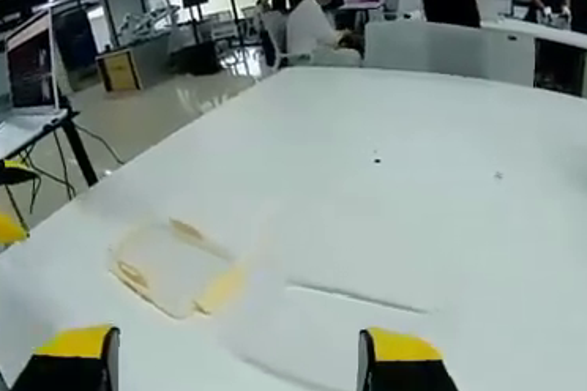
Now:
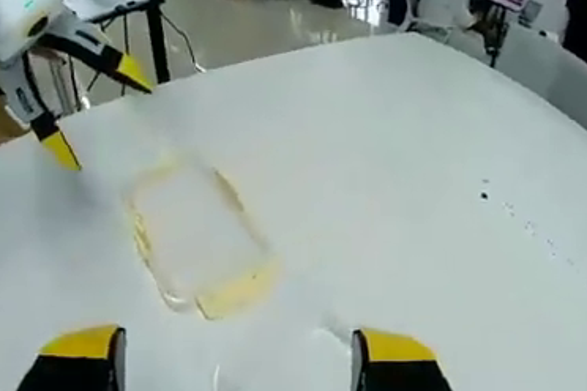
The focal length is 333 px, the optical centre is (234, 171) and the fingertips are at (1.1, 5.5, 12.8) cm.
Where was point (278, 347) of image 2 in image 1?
[264, 310]
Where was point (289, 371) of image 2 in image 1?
[280, 321]
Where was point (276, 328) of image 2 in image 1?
[258, 299]
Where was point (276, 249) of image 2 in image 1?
[238, 254]
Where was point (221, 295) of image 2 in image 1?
[209, 296]
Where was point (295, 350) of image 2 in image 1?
[278, 307]
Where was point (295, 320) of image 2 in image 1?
[269, 289]
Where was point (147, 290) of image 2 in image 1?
[153, 314]
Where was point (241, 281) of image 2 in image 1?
[219, 283]
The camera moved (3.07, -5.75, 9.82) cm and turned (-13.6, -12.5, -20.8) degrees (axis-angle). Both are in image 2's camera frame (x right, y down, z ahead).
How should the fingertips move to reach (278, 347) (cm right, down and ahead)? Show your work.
Same point in image 1: (264, 310)
Lens distortion: too large to triangulate
Depth by eye ≈ 23.0 cm
Right of the camera ≈ 3.4 cm
Down from the camera ≈ 13.7 cm
Offset = (right, down, depth) - fingertips = (3.4, 13.7, 23.0) - (1.1, 5.5, 12.8) = (2.3, 8.2, 10.2) cm
Between the fingers? no
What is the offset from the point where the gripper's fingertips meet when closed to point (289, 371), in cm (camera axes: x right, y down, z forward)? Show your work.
Same point in image 1: (280, 321)
Lens distortion: too large to triangulate
Depth by eye ≈ 21.4 cm
Right of the camera ≈ 4.1 cm
Down from the camera ≈ 15.0 cm
Offset = (right, down, depth) - fingertips = (4.1, 15.0, 21.4) - (1.1, 5.5, 12.8) = (3.0, 9.5, 8.6) cm
Between the fingers? no
